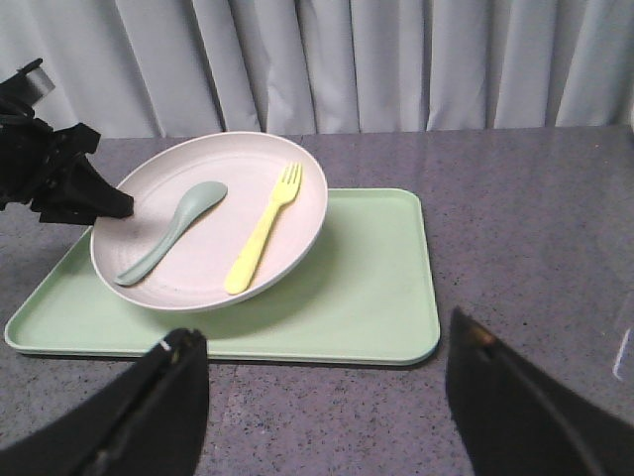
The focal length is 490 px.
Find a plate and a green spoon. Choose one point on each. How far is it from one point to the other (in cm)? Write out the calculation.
Plate: at (248, 161), depth ≈ 54.1 cm
Green spoon: at (203, 195), depth ≈ 52.7 cm
Gap across the image ≈ 6.1 cm
Depth gap = 54.1 - 52.7 = 1.4 cm
Distance = √(gap across the image² + depth gap²) = √(6.1² + 1.4²) = 6.3 cm
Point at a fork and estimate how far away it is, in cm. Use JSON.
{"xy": [284, 192], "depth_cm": 49.5}
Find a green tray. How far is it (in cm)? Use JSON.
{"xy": [358, 302], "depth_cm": 44.1}
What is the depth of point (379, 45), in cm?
70.1
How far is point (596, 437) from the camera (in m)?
0.07
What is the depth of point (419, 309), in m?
0.43
